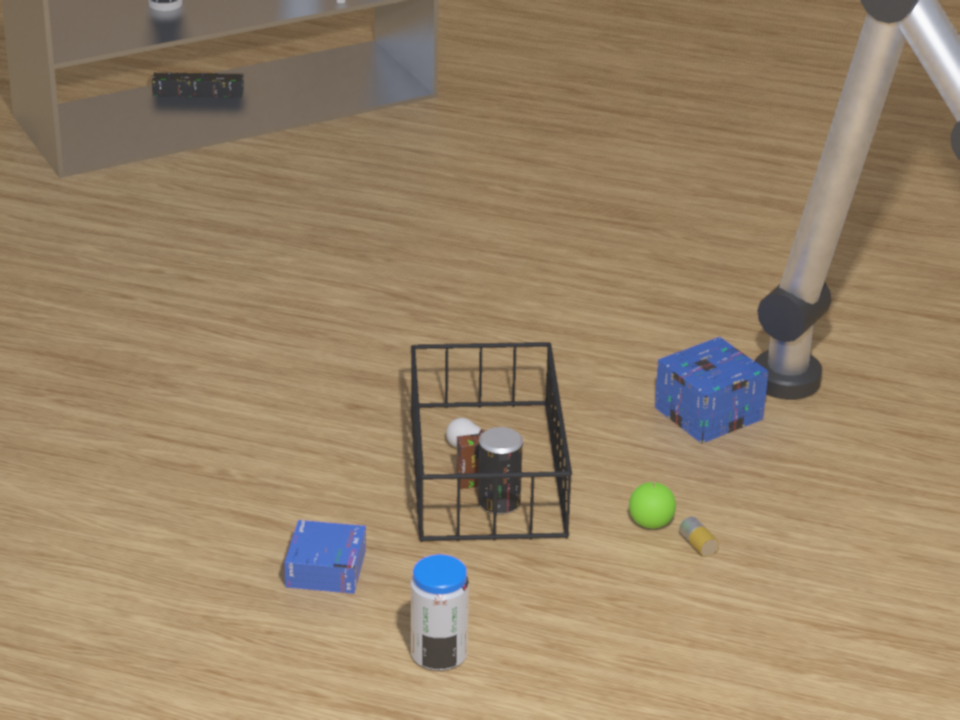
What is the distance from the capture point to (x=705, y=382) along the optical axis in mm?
3666

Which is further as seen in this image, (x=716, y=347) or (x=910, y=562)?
(x=716, y=347)

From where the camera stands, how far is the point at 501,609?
3332 mm

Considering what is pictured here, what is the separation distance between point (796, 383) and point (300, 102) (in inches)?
53.68

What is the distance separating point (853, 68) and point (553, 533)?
0.831 meters

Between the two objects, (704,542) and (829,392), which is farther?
(829,392)

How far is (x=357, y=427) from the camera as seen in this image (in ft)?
12.181

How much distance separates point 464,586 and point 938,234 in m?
1.510

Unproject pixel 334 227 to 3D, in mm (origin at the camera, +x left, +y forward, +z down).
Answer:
(268, 4255, -244)

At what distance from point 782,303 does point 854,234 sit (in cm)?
60.4

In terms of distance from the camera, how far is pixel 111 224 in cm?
425.1

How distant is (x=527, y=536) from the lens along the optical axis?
11.371ft

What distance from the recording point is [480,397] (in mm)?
3754

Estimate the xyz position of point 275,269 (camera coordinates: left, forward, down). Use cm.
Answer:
(36.5, 412.5, -16.2)

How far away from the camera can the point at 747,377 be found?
144.90 inches

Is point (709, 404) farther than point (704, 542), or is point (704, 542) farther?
point (709, 404)

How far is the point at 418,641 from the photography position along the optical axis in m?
3.197
